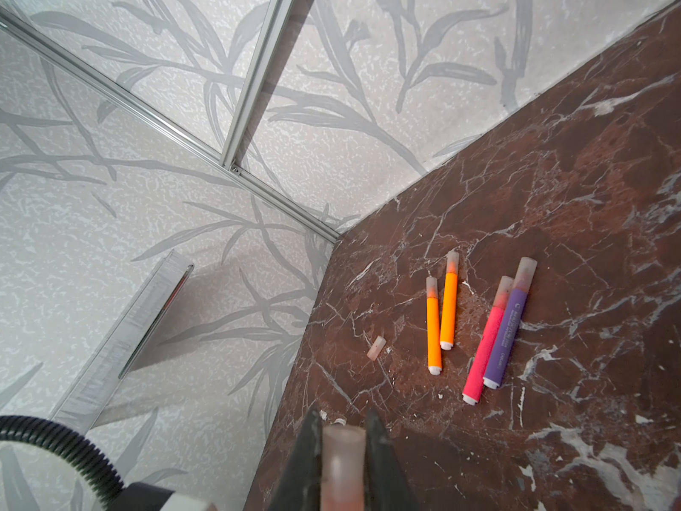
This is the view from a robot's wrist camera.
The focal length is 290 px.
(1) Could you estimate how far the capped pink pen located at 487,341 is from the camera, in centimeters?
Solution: about 30.4 centimeters
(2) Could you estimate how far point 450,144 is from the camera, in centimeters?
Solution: about 58.8 centimeters
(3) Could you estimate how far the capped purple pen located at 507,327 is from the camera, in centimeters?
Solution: about 29.3 centimeters
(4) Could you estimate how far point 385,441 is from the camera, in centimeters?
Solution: about 7.2 centimeters
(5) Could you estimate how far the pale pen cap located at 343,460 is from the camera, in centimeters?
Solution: about 6.9 centimeters
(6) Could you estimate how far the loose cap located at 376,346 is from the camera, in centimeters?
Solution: about 46.4 centimeters
